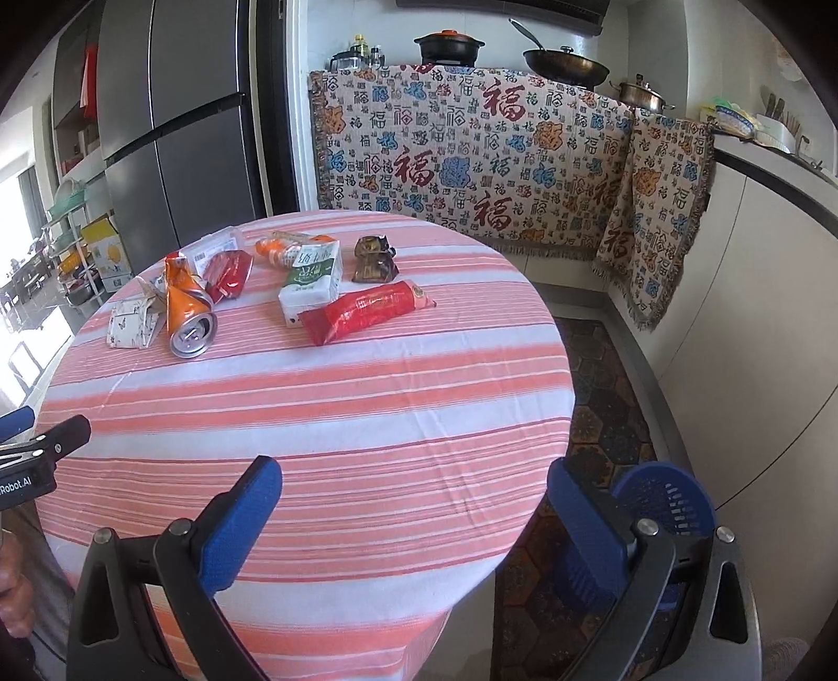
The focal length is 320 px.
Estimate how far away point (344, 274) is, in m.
0.35
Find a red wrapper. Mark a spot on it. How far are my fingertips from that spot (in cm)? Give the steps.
Where the fingertips would meet: at (416, 449), depth: about 12.9 cm
Red wrapper: at (359, 310), depth: about 25.0 cm
Forward = object depth - fingertip depth = 25.0 - 12.9 = 12.1 cm
Right of the fingertips: about -4.4 cm
Down from the fingertips: about -7.6 cm
Straight-line distance = sqrt(forward^2 + right^2 + down^2) = sqrt(12.1^2 + (-4.4)^2 + (-7.6)^2) = 15.0 cm
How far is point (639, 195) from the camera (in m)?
0.62
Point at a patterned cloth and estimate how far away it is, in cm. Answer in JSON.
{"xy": [510, 159], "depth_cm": 72.8}
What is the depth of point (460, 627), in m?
0.41
